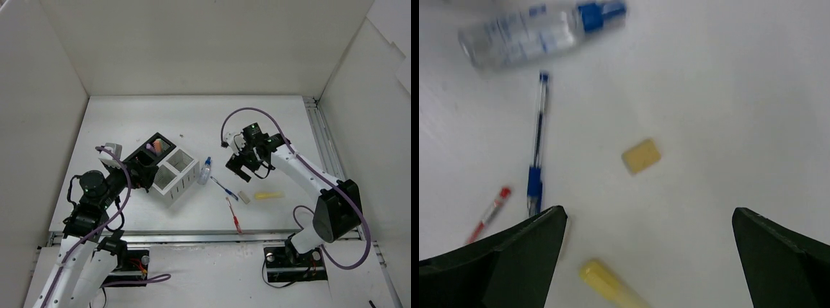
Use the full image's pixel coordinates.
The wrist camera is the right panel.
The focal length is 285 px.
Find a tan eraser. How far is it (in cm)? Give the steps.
Location: (641, 156)
Endpoints: (635, 146), (647, 167)
Span in pixels = sqrt((647 - 635)**2 + (167 - 146)**2) = 24 px
Real span ~ 2.4 cm
Depth = focal length * real span / span in pixels = 285 * 2.4 / 24 = 28.5 cm
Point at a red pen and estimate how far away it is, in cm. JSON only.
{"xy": [488, 214], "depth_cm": 26.8}
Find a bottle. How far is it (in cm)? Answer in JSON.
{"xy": [535, 32], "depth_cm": 21.4}
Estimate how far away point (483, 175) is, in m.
0.26
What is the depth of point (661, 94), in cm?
27.5
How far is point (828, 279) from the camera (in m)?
0.07
